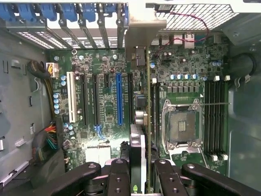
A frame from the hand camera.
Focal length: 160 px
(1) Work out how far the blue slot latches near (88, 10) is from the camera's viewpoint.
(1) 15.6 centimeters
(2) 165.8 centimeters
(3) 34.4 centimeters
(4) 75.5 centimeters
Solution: (1)
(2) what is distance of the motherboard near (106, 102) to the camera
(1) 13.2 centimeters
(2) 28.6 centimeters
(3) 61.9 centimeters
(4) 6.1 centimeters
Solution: (2)
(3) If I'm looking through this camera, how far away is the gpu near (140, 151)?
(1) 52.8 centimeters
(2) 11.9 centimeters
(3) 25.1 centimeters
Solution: (2)
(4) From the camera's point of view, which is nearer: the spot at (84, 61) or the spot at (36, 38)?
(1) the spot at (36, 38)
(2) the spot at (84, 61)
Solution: (1)
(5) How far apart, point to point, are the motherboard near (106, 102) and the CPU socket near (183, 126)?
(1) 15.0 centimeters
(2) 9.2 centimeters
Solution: (1)
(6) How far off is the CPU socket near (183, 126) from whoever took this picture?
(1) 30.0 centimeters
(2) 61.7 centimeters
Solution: (1)
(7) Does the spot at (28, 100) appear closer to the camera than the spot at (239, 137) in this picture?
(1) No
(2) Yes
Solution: (2)
